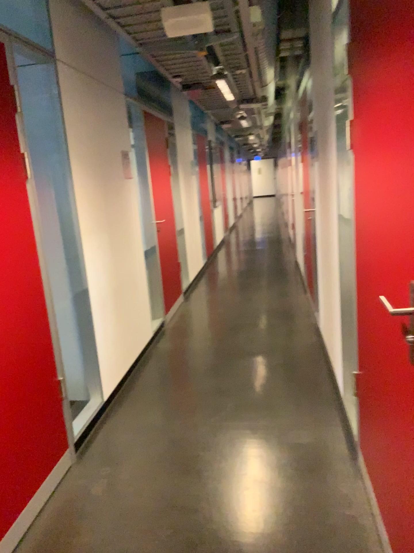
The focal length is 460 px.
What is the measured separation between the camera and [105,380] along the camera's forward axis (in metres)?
3.08

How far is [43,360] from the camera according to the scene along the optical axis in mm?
2221

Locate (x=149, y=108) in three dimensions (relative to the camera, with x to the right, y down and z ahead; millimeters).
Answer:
(-546, -1546, 4402)

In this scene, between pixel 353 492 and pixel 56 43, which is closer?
pixel 353 492

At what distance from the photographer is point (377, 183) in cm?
153

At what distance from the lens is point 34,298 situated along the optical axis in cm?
217

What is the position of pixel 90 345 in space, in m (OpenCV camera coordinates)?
(-0.73, 0.47, 2.90)

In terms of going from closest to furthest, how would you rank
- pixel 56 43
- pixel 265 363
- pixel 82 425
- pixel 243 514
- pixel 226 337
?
pixel 243 514, pixel 56 43, pixel 82 425, pixel 265 363, pixel 226 337

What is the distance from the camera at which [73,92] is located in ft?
9.00

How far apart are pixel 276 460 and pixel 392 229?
1478mm

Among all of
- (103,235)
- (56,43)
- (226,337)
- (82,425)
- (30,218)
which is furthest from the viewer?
(226,337)

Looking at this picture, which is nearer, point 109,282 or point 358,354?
point 358,354

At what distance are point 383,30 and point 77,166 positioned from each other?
191cm

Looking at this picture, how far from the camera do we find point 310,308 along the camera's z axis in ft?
15.7

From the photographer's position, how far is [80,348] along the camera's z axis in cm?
295

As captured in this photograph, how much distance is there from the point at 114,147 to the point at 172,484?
2.35m

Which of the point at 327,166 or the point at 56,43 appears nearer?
the point at 56,43

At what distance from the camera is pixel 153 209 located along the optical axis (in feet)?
14.7

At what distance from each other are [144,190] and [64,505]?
2754 mm

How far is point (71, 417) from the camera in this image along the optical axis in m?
2.77

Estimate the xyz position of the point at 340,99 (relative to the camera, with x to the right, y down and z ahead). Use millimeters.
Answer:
(633, -803, 2170)

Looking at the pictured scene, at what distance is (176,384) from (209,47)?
7.68ft

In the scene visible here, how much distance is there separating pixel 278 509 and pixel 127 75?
3269mm
